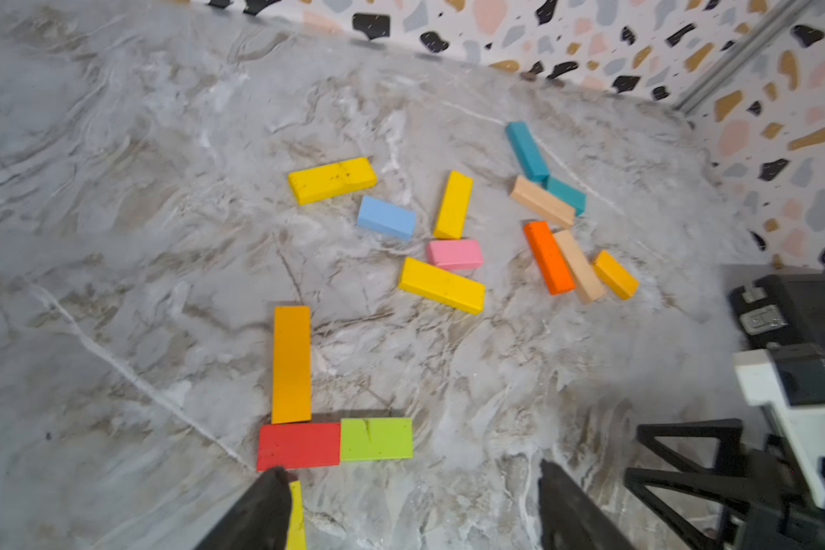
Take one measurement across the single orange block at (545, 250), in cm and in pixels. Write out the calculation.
Actual size ≈ 8.9 cm
Edge pixels: (533, 221), (564, 293)
Size in pixels = sqrt((564 - 533)^2 + (293 - 221)^2) = 78 px
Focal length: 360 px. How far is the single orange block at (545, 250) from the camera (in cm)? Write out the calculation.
Distance = focal length * actual size / size in pixels = 360 * 8.9 / 78 = 41.1 cm
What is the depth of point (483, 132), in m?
0.514
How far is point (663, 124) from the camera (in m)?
0.692
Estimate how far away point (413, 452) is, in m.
0.314
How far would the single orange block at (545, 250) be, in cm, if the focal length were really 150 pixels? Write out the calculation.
Distance = focal length * actual size / size in pixels = 150 * 8.9 / 78 = 17.1 cm
